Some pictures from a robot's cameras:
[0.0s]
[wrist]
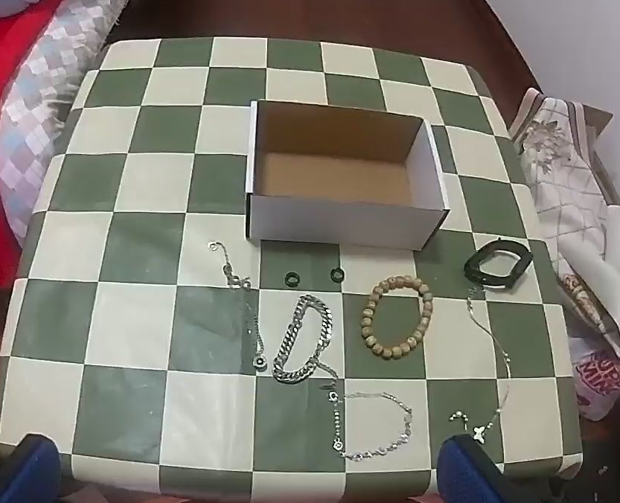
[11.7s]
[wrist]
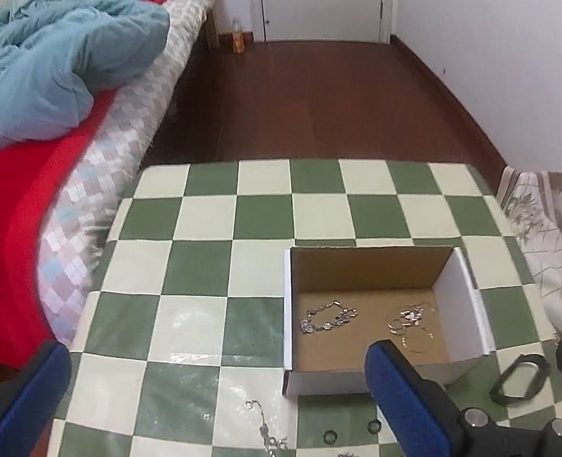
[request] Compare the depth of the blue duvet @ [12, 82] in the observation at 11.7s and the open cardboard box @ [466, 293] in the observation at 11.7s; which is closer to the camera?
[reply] The open cardboard box.
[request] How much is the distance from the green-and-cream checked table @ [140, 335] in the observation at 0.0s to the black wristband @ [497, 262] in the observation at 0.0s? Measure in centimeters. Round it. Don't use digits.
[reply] Thirty-eight centimetres.
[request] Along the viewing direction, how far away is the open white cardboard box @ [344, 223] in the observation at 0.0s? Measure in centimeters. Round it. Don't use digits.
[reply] Forty-two centimetres.
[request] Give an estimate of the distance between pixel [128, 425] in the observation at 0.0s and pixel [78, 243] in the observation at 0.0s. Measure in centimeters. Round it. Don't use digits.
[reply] Nineteen centimetres.
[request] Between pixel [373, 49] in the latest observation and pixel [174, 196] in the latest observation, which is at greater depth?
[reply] Pixel [373, 49] in the latest observation.
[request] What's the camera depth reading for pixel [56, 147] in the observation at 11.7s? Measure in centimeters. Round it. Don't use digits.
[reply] Fifty-one centimetres.
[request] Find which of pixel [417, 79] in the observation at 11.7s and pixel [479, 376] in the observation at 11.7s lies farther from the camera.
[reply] Pixel [417, 79] in the observation at 11.7s.
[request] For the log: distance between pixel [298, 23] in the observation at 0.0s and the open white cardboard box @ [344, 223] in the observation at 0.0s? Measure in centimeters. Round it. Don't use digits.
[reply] One hundred twenty-seven centimetres.
